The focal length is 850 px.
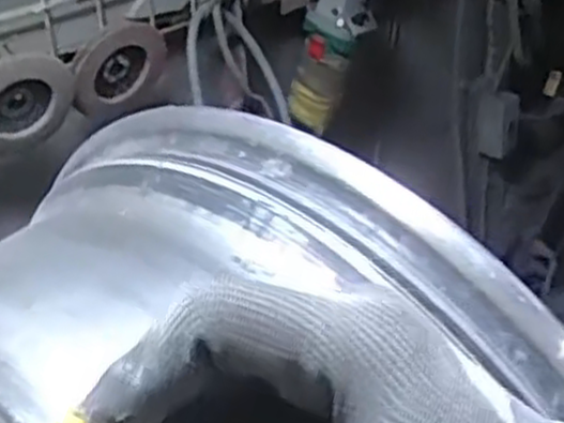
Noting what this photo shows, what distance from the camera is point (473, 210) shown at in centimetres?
139.9

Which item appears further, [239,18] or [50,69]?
[239,18]

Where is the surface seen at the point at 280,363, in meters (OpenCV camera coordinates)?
(0.000, 0.039, 0.224)

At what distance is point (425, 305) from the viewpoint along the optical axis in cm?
34.6

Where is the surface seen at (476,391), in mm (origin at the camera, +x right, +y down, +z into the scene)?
(52, 48, 235)

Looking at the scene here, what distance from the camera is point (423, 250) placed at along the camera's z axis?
0.355 metres

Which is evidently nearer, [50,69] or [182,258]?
[182,258]

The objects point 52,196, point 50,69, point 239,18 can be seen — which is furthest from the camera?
point 239,18

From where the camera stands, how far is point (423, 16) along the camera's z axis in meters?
1.044

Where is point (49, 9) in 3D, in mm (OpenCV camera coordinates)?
(-188, -163, 668)

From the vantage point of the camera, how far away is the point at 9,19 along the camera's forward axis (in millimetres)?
632

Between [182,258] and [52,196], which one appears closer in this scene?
[182,258]

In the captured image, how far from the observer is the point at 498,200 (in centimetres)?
141.7

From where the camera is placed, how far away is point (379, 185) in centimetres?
36.7

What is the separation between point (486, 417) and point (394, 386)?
0.097 ft

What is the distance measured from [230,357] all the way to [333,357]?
0.087 ft

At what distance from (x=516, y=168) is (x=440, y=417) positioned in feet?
4.015

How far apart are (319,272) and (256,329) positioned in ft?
0.434

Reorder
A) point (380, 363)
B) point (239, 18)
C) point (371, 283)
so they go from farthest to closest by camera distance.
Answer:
point (239, 18) > point (371, 283) > point (380, 363)

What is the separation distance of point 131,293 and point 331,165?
0.337ft

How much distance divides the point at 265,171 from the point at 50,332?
0.121 meters

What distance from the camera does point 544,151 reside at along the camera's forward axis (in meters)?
1.552

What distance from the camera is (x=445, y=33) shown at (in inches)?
42.56
